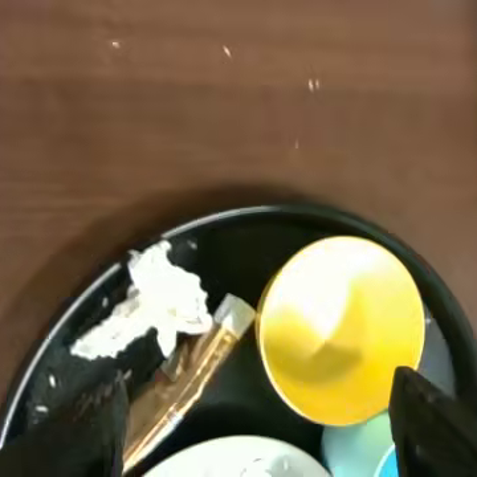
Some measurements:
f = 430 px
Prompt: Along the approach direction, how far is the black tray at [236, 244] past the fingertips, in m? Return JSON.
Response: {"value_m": 0.204}

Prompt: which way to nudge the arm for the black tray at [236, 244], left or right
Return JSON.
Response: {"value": "left"}

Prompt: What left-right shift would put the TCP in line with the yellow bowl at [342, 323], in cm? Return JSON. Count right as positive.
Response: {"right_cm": 6.0}

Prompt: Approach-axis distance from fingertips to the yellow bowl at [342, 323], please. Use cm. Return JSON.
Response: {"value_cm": 19.2}

